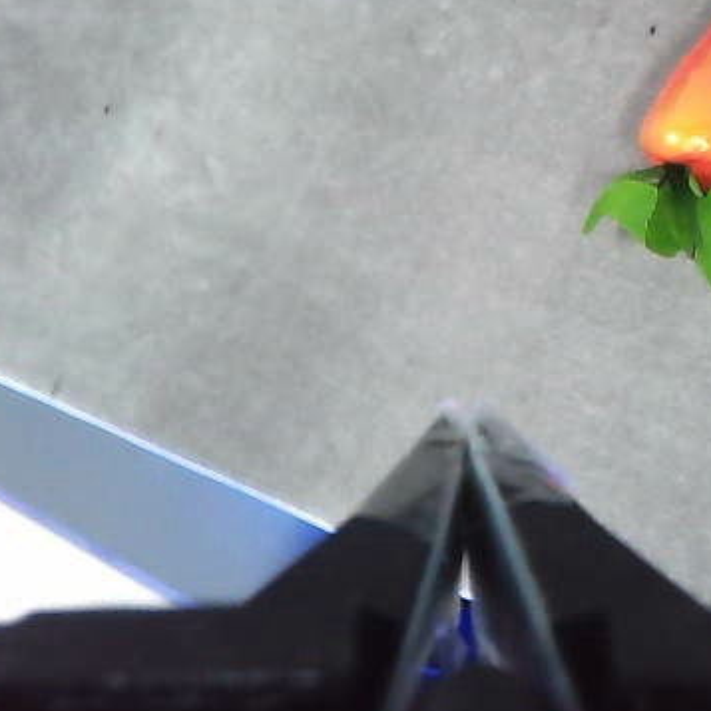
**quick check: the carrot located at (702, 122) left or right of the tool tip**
right

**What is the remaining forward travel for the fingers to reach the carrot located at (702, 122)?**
23.4 centimeters

